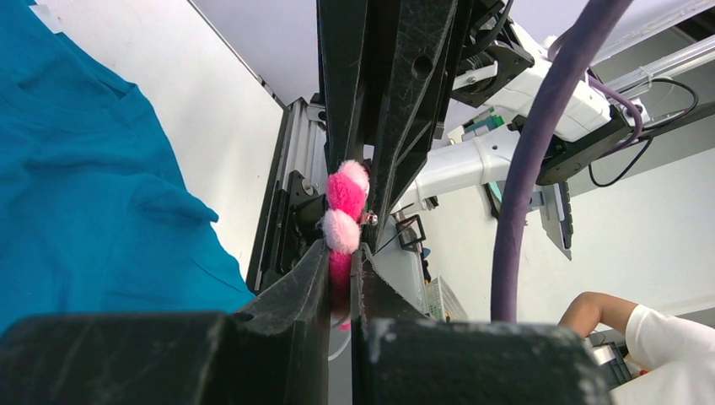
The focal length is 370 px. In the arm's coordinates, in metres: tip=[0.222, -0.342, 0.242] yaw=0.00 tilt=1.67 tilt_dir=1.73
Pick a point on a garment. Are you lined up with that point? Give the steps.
Garment: pixel (110, 248)
Where the gripper would land if it went straight down: (48, 375)
Gap right in the image: about -0.015 m (as if seen from straight overhead; perspective puts the point's pixel right of the landing spot)
Gap up in the image: about 0.097 m
Image right, in the arm's axes = (cos(yaw), sin(yaw)) = (cos(0.00), sin(0.00)) = (1.000, 0.000)
Image up, in the arm's axes = (-sin(yaw), cos(yaw)) = (0.000, 1.000)
Move = gap right * image right + gap up * image up = -0.015 * (1.000, 0.000) + 0.097 * (0.000, 1.000) = (-0.015, 0.097) m
New position = tip + move = (0.222, -0.342) + (-0.015, 0.097) = (0.207, -0.245) m
Length of the move = sqrt((-0.015)^2 + 0.097^2) = 0.098 m
Lined up (within 0.02 m)? 0.098 >= 0.02, so no
